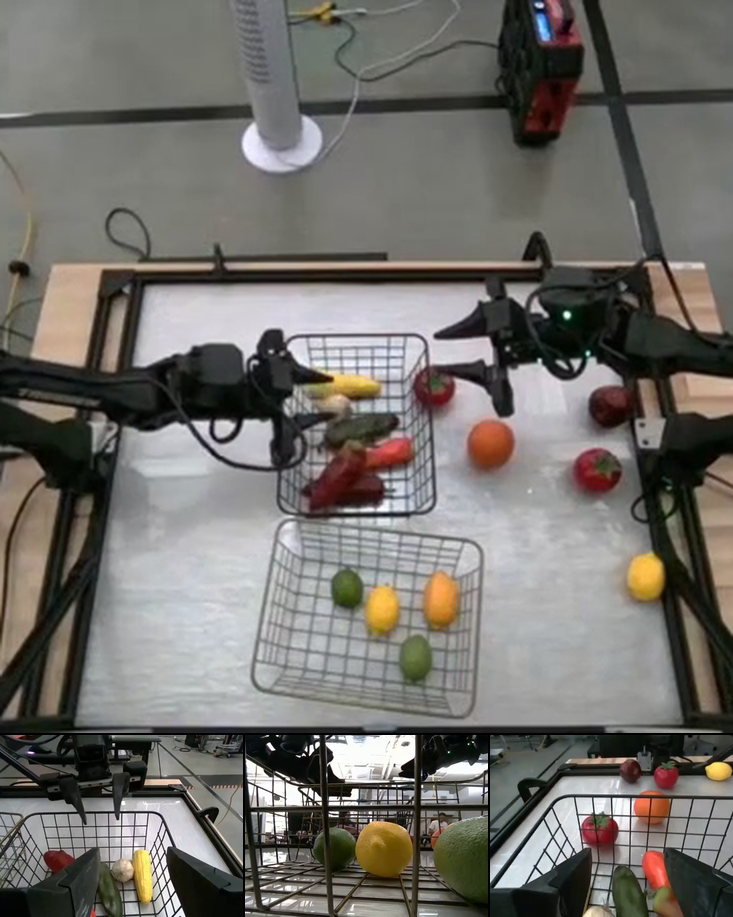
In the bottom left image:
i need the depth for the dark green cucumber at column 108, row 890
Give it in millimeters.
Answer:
312
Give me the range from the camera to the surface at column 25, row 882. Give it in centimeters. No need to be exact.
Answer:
35
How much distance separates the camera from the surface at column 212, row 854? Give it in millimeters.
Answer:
434
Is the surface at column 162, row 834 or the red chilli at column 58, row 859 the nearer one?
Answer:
red chilli at column 58, row 859
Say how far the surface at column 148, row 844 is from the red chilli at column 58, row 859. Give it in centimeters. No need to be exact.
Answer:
24
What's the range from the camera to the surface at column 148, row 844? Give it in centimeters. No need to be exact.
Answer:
46
